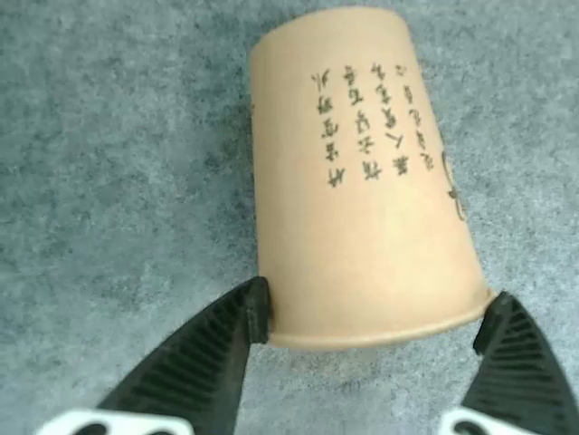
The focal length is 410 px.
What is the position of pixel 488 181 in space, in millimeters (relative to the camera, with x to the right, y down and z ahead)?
(75, -14, 163)

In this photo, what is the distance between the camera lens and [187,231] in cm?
15.7

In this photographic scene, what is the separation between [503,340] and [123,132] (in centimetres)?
13.8

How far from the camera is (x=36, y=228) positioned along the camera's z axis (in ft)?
0.50

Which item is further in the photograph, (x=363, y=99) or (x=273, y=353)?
(x=273, y=353)

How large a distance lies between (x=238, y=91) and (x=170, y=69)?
0.03 m

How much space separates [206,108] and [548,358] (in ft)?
0.43

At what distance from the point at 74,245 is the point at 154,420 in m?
0.10

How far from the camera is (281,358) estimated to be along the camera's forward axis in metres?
0.17

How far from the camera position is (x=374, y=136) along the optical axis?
11.6 cm

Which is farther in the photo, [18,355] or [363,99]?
[18,355]

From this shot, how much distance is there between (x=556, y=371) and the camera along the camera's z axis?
8.6 centimetres

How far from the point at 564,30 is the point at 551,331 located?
0.12 metres

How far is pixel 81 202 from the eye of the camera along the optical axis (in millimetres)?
153

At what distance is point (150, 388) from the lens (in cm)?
8.5

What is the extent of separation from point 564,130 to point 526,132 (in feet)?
0.05

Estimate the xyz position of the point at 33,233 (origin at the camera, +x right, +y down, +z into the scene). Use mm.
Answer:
(-100, 6, 152)

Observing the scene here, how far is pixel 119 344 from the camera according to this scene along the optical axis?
161 mm

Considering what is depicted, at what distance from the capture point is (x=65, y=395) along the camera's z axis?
162 millimetres

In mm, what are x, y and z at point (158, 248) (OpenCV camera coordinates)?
(-54, 12, 157)

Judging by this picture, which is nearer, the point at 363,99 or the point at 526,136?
the point at 363,99
